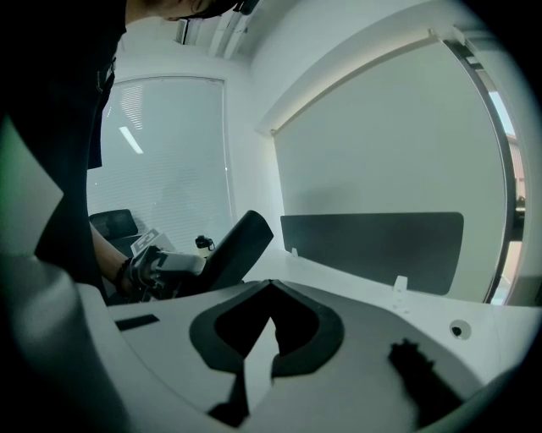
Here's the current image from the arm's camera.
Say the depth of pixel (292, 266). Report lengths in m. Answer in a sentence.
I'd estimate 0.627 m.
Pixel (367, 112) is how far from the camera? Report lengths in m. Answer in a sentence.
It's about 0.373 m away.
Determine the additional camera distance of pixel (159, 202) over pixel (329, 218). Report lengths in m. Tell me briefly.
0.179 m more distance.
